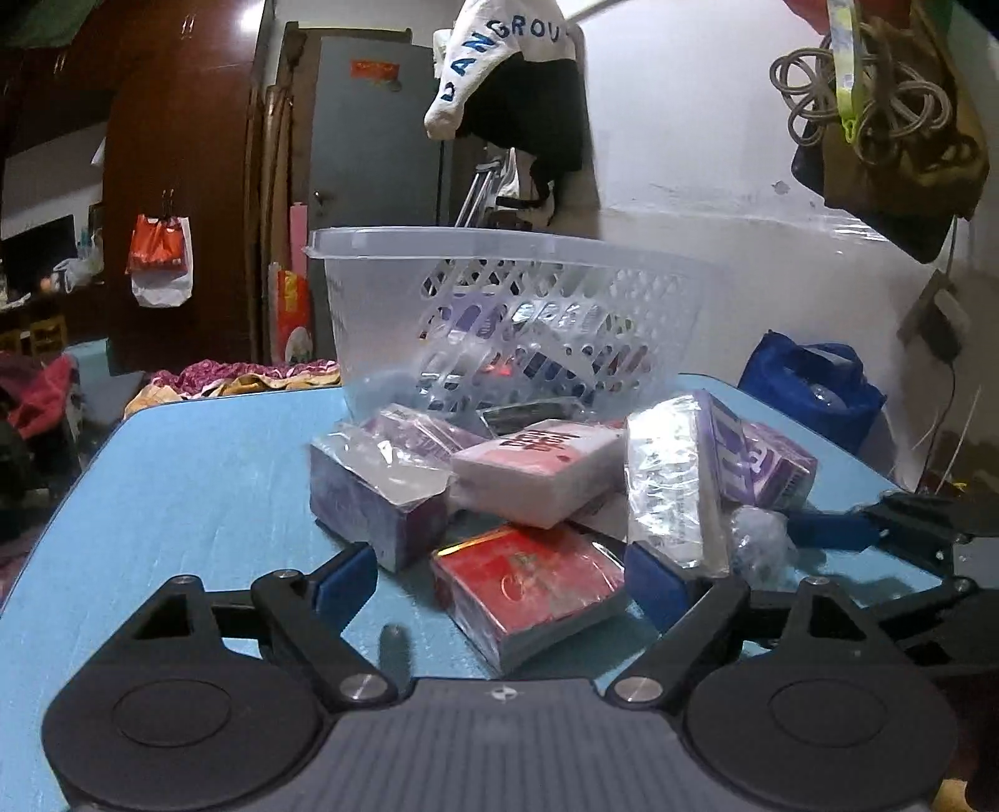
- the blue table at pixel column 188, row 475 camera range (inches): 9.1
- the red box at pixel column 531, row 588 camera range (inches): 5.8
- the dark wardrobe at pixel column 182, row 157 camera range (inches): 58.0
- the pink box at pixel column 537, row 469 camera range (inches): 6.6
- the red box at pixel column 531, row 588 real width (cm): 5.8
